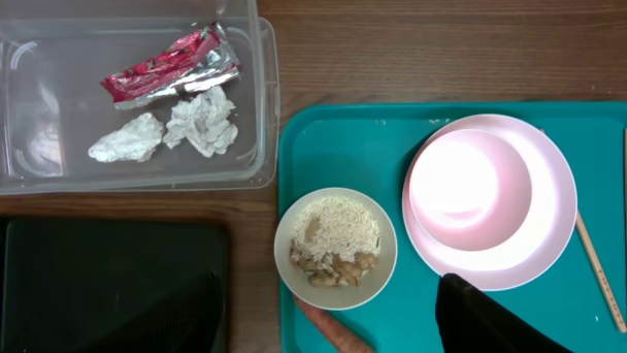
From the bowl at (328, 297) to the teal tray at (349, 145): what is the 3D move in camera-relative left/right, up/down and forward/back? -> 2.3 centimeters to the right, 15.7 centimeters up, 3.4 centimeters forward
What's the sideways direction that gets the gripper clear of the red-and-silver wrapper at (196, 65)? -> right
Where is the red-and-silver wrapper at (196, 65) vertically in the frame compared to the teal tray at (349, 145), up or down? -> up
